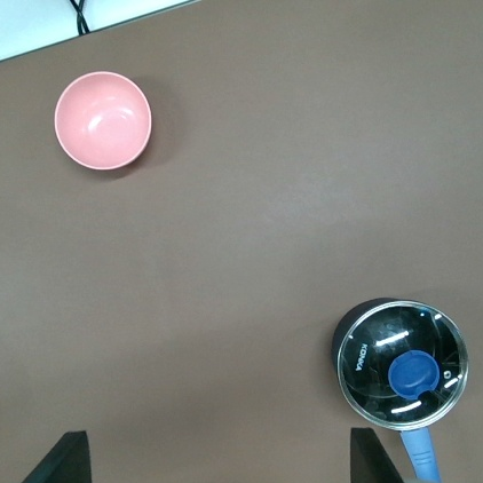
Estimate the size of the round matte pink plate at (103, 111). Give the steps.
Physical span ≈ 13.7 cm
Edge pixels: (103, 72), (103, 168)
Apparent span = 168 - 72 = 96 px
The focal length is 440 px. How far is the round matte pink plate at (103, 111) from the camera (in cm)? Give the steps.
Depth = focal length · physical span / apparent span = 440 · 13.7 / 96 = 62.8 cm
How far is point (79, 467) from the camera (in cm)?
14.1
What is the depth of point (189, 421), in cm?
69.0
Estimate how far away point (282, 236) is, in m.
0.669
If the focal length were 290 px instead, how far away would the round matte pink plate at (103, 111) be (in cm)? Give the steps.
Depth = focal length · physical span / apparent span = 290 · 13.7 / 96 = 41.4 cm
